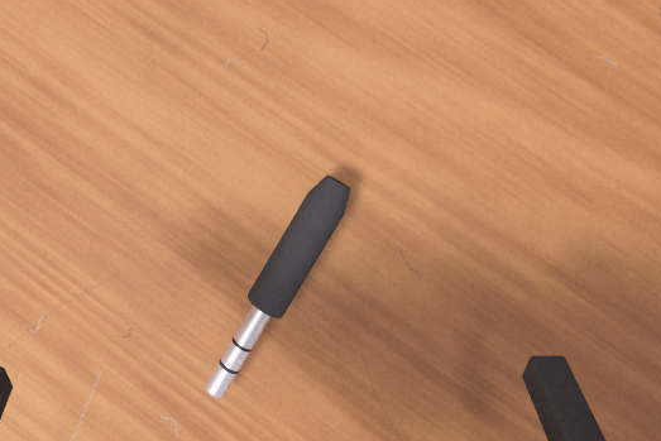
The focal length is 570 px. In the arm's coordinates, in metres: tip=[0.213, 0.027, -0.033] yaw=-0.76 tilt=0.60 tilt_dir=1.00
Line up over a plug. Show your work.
Plug: at (283, 274)
Going straight down, the gripper lands at: (289, 301)
Offset right in the image ≈ -0.002 m
Offset up in the image ≈ 0.008 m
Image right, in the arm's axes = (cos(yaw), sin(yaw)) = (cos(-0.76), sin(-0.76)) = (0.725, -0.689)
Image up, in the arm's axes = (-sin(yaw), cos(yaw)) = (0.689, 0.725)
Move = offset right × image right + offset up × image up = -0.002 × (0.725, -0.689) + 0.008 × (0.689, 0.725) = (0.004, 0.007) m
Target = tip + move = (0.213, 0.027) + (0.004, 0.007) = (0.217, 0.034) m
Distance to move = √(0.004² + 0.007²) = 0.008 m
Lined up already (within 0.02 m)? 0.008 < 0.02, so yes
